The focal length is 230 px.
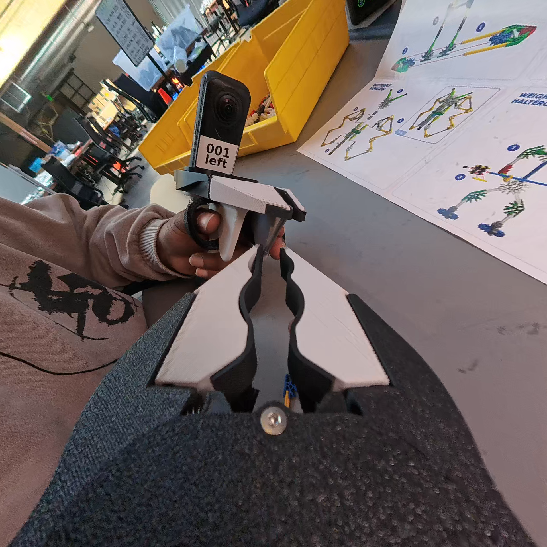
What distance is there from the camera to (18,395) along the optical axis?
18.6cm

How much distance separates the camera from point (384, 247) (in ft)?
0.652

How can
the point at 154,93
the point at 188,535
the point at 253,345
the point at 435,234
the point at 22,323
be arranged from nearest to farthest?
the point at 188,535, the point at 253,345, the point at 435,234, the point at 22,323, the point at 154,93

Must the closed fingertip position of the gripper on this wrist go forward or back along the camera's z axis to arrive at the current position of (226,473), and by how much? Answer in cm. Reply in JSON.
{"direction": "back", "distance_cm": 10.9}

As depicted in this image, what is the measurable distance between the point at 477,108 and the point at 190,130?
1.432 feet

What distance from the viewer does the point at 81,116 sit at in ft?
12.556

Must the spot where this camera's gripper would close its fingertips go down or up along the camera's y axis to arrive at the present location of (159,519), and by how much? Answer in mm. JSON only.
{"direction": "down", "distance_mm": 56}

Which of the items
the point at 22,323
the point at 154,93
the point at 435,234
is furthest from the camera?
the point at 154,93

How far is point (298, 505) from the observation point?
40 mm

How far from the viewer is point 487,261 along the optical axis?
15.3cm

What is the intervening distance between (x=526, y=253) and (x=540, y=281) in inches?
0.78

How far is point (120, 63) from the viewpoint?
215.8 centimetres

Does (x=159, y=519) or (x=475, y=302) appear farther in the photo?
(x=475, y=302)

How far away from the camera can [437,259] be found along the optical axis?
17.1cm

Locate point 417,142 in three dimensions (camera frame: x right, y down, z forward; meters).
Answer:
(0.147, -0.133, 0.234)

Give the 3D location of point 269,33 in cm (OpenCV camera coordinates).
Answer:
(-0.7, -50.4, 48.2)

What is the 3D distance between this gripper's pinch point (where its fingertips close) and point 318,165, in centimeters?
21.1

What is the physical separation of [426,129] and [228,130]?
0.202 meters

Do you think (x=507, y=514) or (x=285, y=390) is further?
(x=285, y=390)

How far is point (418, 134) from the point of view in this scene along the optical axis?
23.8 cm

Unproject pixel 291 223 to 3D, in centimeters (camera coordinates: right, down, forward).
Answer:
(2.3, -6.2, 28.1)

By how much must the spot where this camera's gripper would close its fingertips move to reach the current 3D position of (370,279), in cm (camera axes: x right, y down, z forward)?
(8.1, 2.0, 3.9)

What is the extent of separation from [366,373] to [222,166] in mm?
244

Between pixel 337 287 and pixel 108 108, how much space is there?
6.925 metres

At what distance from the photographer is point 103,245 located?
0.348 metres

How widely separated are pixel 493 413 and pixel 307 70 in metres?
0.452

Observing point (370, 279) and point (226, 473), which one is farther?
point (370, 279)
